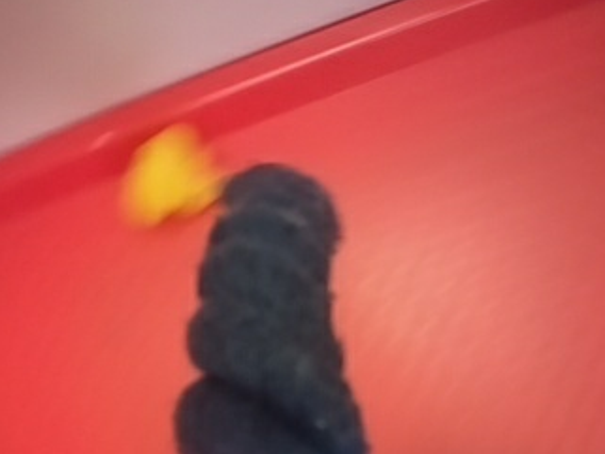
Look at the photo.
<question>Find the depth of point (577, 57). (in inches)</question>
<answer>9.6 in.</answer>
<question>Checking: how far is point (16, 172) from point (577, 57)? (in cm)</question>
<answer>22.2 cm.</answer>
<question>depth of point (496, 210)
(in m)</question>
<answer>0.234 m.</answer>
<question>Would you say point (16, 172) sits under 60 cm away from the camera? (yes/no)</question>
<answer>Yes.</answer>
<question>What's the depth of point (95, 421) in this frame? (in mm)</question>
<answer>230 mm.</answer>
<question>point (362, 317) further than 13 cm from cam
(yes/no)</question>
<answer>Yes.</answer>
